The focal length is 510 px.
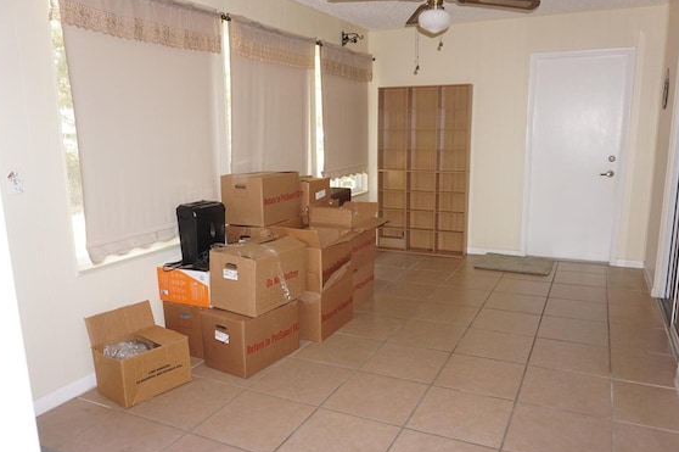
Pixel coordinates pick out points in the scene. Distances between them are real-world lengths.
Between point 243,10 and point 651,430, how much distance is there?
358 cm

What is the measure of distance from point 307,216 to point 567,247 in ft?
9.84

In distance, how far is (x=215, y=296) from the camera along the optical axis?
295 centimetres

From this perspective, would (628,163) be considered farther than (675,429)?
Yes

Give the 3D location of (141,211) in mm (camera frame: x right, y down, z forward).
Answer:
(-1143, -83, 3024)

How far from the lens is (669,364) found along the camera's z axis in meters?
2.90

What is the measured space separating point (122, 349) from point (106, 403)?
285 mm

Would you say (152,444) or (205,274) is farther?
(205,274)

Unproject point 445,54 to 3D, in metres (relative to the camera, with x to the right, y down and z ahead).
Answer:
(1.15, -1.85, 5.54)

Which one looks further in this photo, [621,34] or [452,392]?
[621,34]

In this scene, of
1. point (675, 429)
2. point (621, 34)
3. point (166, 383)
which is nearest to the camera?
point (675, 429)

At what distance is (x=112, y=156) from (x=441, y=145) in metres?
3.72

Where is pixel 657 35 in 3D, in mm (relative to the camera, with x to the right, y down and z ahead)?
(2918, -1739, 4651)

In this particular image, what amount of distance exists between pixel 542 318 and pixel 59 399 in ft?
10.2

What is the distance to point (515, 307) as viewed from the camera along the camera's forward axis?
3.95 meters

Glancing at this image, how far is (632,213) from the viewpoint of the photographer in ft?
16.3

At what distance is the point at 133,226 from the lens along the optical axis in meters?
2.98

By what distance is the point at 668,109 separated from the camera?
4.15 meters

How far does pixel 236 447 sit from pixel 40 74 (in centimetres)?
193

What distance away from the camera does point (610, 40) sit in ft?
15.8

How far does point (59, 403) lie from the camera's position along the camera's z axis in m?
2.63

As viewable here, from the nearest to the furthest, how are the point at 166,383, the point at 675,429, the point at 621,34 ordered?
the point at 675,429 → the point at 166,383 → the point at 621,34

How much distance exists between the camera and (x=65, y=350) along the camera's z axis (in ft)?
8.72
